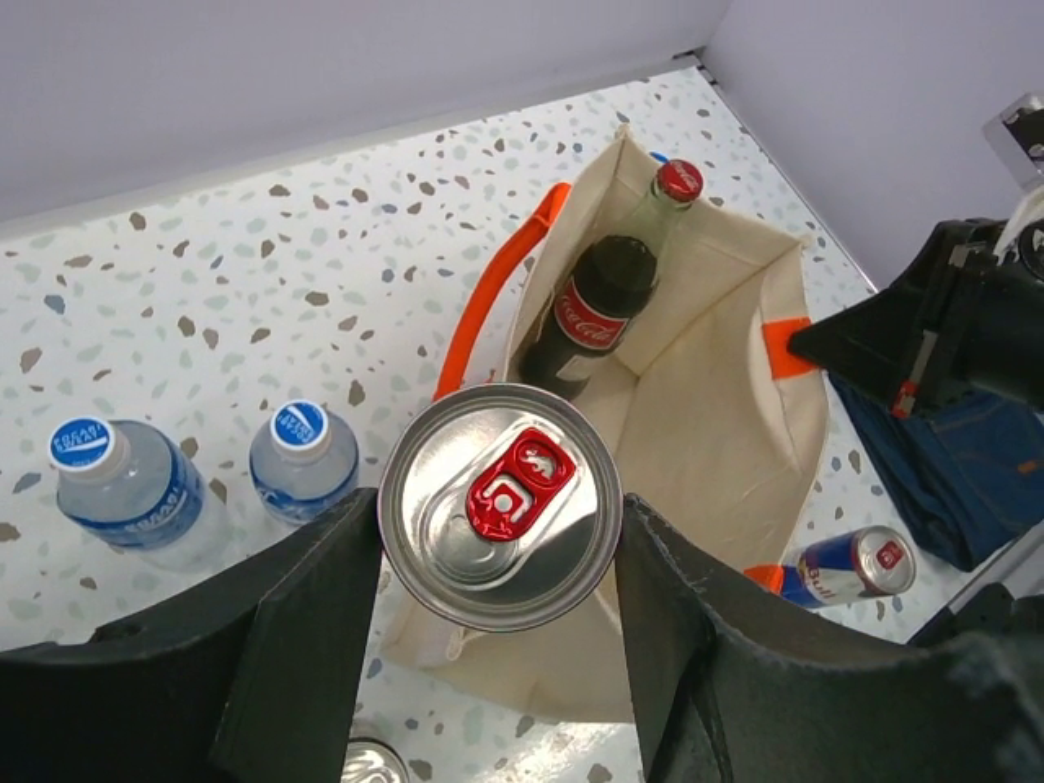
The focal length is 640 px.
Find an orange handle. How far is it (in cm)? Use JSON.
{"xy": [534, 229], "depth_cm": 38.6}
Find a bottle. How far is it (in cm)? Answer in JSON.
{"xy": [610, 286], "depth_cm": 43.4}
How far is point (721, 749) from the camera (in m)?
0.067
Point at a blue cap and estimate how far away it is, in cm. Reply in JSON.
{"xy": [85, 441], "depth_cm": 30.2}
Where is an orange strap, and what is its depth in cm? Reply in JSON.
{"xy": [777, 333], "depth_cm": 41.7}
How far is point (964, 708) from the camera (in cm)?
3.6
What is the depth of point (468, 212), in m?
0.674
